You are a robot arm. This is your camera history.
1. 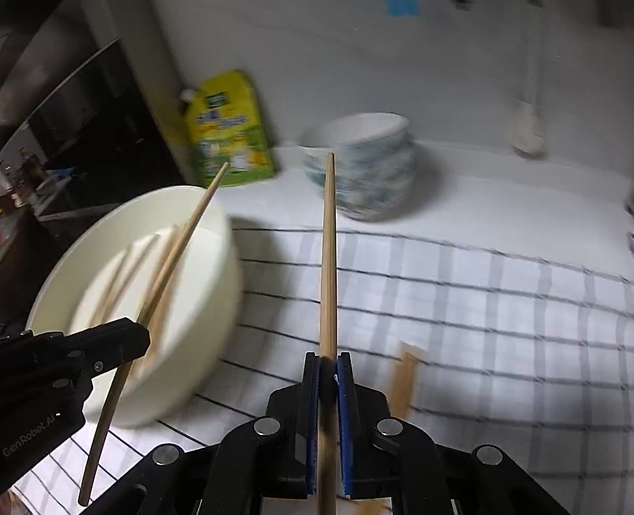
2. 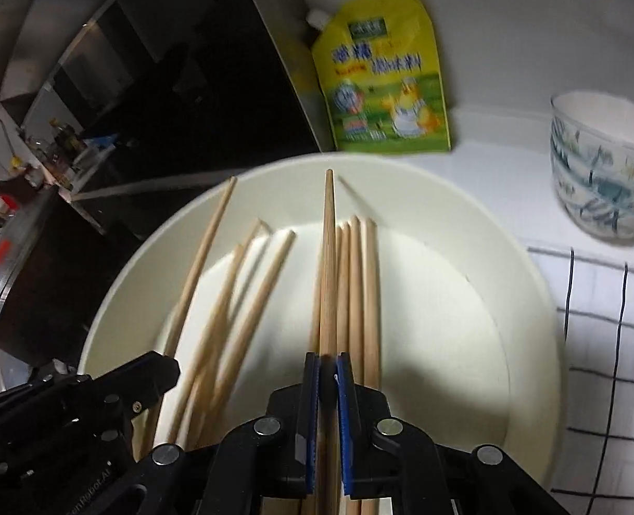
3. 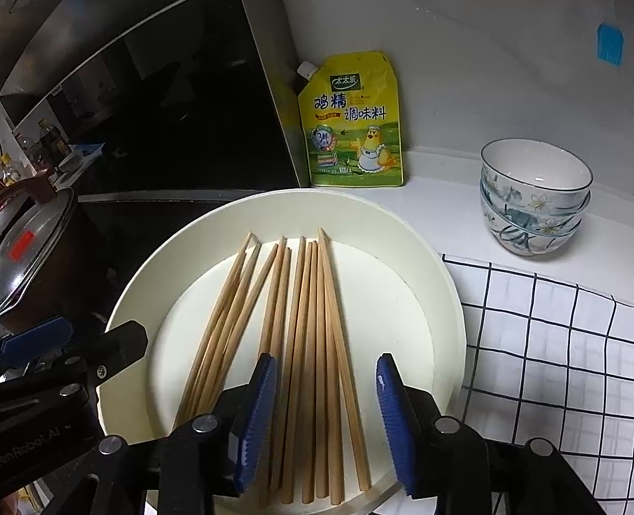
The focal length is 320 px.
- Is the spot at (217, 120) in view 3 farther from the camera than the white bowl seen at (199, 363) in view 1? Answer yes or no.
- Yes.
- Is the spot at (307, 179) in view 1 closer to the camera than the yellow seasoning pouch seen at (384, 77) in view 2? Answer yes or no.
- No.
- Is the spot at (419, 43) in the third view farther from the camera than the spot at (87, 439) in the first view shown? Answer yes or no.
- Yes.
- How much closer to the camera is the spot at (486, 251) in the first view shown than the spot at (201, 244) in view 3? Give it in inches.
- 2.4 in.
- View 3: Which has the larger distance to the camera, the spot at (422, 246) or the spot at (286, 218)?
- The spot at (286, 218).
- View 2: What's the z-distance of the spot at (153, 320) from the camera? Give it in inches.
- ~9.6 in.
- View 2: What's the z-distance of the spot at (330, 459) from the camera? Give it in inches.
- ~4.1 in.
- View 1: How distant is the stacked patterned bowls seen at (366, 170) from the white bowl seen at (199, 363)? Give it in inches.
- ~8.9 in.
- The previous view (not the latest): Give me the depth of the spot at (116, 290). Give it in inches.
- ~8.4 in.
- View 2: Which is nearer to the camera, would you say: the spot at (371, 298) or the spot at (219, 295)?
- The spot at (371, 298).
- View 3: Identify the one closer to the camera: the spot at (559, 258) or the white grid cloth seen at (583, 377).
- The white grid cloth seen at (583, 377).
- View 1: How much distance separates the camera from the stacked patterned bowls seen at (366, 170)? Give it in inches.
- ~11.5 in.
